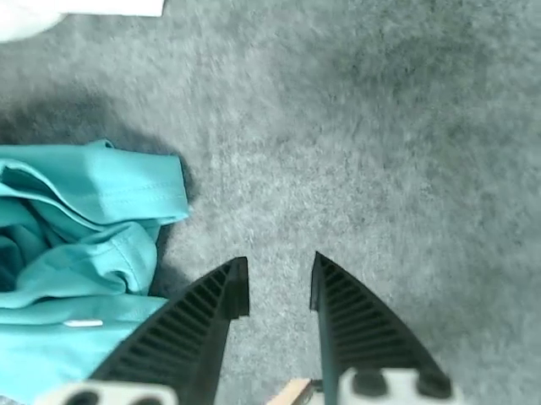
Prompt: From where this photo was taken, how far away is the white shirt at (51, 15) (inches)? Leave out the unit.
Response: 7.4

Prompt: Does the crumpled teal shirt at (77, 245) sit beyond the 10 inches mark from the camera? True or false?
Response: false

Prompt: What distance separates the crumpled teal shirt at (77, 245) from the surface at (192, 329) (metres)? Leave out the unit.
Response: 0.125

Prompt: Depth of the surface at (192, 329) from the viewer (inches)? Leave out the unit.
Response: 3.8

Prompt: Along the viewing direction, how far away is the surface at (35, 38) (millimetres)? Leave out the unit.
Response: 199

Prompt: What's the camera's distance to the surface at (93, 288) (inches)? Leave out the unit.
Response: 7.6

